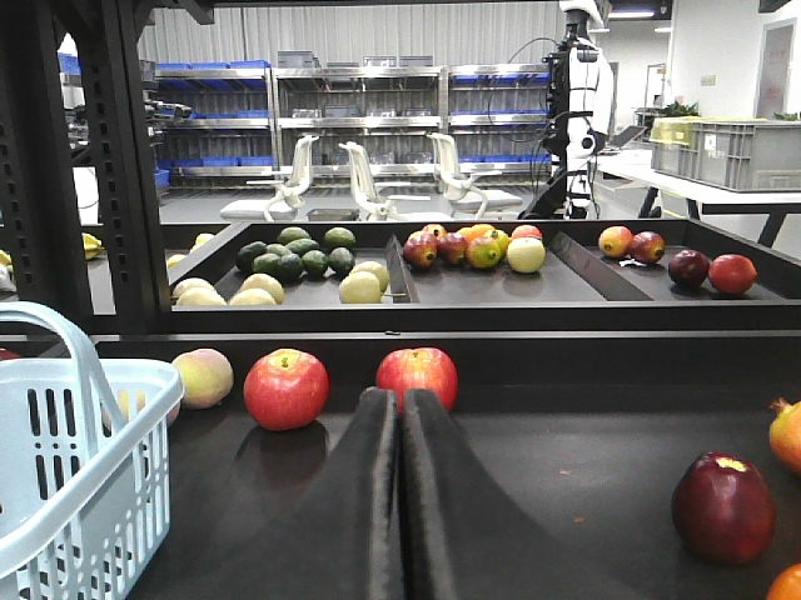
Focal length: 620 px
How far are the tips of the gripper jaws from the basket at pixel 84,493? Estimated at 34 cm.
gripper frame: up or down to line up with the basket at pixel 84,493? Go down.
